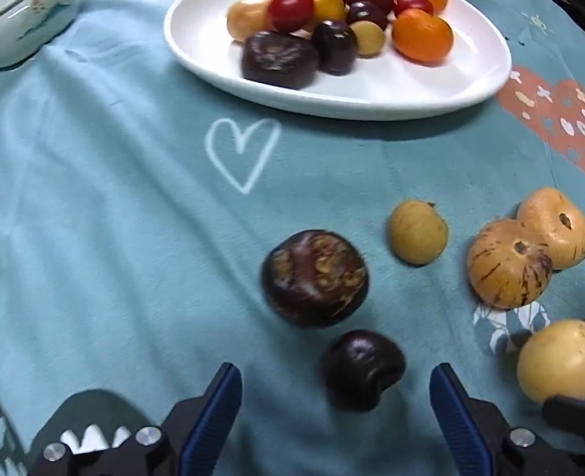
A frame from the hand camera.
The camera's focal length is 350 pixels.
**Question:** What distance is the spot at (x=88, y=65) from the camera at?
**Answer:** Roughly 9.2 in.

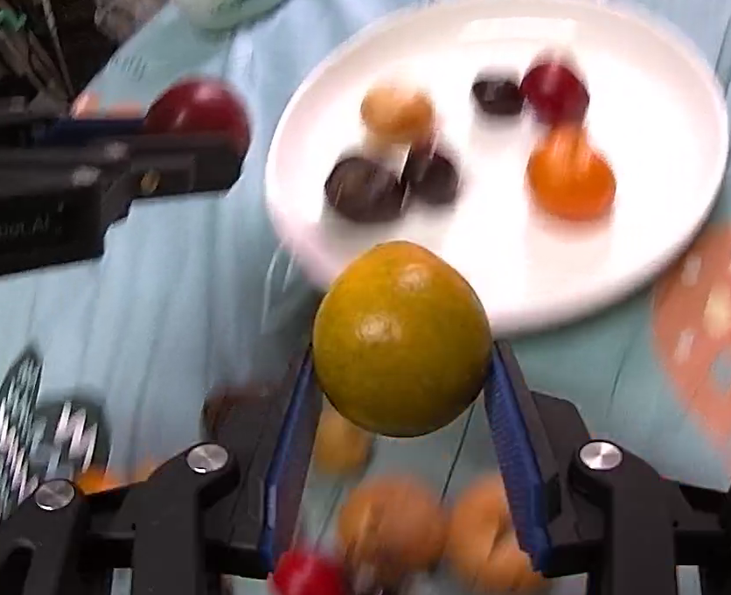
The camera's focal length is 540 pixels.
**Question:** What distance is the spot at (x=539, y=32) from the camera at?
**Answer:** Roughly 12.3 in.

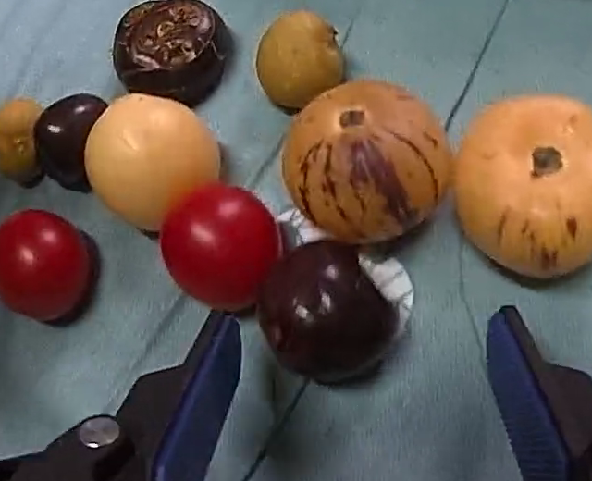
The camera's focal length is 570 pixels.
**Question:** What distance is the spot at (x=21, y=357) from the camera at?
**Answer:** Roughly 6.2 in.

